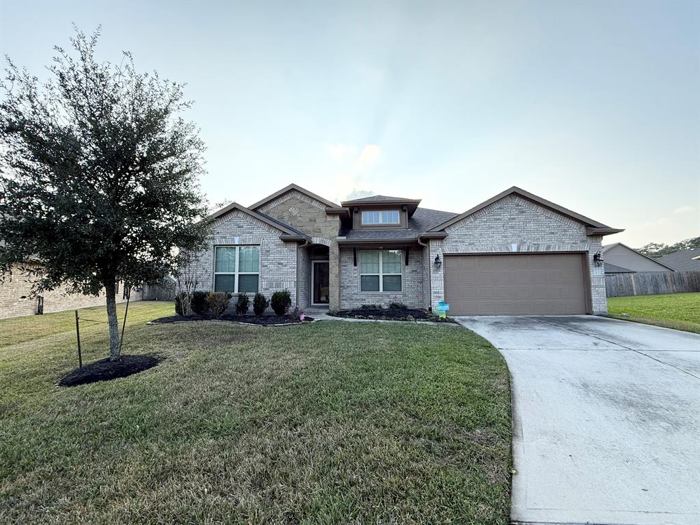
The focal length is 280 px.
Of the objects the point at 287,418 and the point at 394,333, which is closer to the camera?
the point at 287,418

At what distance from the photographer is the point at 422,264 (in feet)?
39.3

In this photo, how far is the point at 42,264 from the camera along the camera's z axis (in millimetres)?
4504

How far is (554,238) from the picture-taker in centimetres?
1046

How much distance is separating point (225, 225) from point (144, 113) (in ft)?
19.5

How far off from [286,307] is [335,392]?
682 cm

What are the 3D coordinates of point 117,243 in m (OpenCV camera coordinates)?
(-4.00, -0.32, 4.80)

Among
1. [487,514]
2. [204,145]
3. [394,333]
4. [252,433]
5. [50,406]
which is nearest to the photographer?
[487,514]

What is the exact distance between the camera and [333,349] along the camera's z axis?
5.56 m

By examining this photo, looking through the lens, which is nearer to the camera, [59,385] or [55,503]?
[55,503]

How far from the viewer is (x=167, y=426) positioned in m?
2.81

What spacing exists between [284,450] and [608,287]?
2516cm

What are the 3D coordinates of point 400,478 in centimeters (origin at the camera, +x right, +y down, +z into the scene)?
(36, 155, 201)

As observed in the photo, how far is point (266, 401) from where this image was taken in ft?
10.8

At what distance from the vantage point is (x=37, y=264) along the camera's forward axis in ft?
15.0

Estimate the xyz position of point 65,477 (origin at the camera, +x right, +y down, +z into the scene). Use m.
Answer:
(-2.18, 1.64, 2.13)

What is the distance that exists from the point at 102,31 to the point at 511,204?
12.2 m

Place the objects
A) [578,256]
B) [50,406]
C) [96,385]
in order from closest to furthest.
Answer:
1. [50,406]
2. [96,385]
3. [578,256]

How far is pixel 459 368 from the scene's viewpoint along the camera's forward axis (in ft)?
14.3

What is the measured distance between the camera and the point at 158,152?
16.9 feet

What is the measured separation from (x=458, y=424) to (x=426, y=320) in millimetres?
6894

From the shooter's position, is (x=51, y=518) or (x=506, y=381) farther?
(x=506, y=381)

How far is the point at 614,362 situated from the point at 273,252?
974cm
